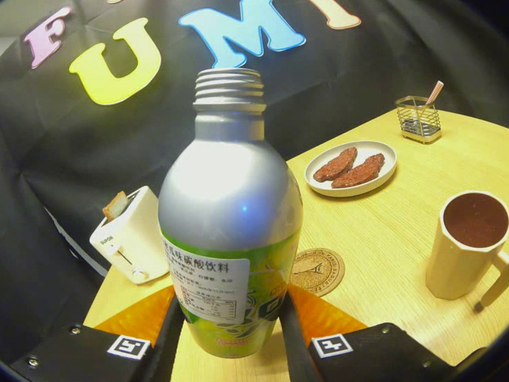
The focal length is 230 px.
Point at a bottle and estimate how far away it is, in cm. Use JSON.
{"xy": [230, 203], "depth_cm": 7.6}
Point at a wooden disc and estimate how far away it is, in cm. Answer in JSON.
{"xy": [319, 269], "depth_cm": 27.3}
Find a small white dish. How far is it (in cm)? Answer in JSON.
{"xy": [368, 148], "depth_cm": 45.9}
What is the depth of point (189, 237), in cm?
7.9
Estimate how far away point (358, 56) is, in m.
0.539
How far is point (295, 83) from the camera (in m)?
0.576
